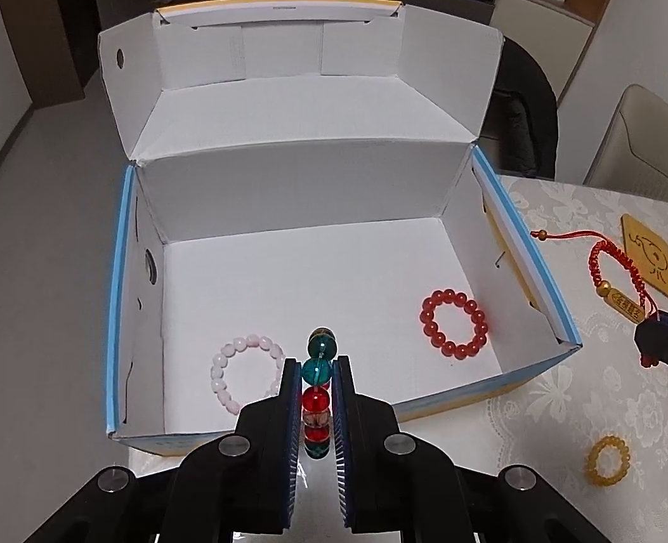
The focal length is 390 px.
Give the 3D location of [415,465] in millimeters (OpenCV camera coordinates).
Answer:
(17, 38, 69)

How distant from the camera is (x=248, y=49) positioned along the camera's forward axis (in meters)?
0.448

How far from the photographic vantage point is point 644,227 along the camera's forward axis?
0.532 m

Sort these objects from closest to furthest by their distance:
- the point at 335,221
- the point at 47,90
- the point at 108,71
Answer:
the point at 108,71
the point at 335,221
the point at 47,90

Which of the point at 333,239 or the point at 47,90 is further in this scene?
the point at 47,90

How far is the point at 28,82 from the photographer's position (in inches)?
59.58

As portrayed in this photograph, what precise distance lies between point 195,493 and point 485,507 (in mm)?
56

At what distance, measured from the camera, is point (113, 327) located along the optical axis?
0.716ft

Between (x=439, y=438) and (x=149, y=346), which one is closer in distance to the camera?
(x=149, y=346)

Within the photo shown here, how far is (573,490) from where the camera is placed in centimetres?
30.2

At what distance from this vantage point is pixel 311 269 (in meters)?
0.399

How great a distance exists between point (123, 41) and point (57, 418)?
1.115 m

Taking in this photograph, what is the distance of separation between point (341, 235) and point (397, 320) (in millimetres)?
113

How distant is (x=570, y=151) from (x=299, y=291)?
1555mm

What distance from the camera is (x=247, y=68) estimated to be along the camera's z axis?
1.523 feet

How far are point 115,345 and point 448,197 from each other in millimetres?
371

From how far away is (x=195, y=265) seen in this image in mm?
384

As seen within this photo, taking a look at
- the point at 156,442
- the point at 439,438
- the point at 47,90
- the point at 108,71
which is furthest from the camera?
the point at 47,90

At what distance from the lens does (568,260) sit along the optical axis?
465 millimetres

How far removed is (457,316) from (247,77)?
40.2 centimetres

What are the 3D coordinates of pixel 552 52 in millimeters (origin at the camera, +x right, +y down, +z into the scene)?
(849, -839, 1150)

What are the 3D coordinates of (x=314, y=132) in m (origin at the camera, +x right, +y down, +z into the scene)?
(-0.016, -0.126, 0.339)

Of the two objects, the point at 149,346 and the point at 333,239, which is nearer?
the point at 149,346
